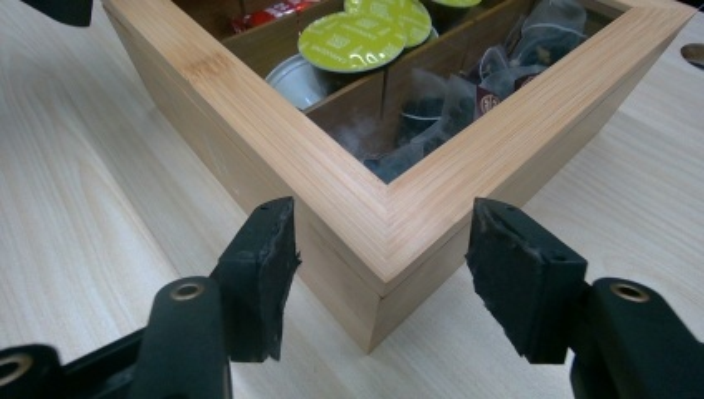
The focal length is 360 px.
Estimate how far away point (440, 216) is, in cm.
11.0
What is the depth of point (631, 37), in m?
0.174
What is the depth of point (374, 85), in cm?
17.2
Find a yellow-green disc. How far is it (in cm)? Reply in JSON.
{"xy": [347, 42], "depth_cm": 17.4}
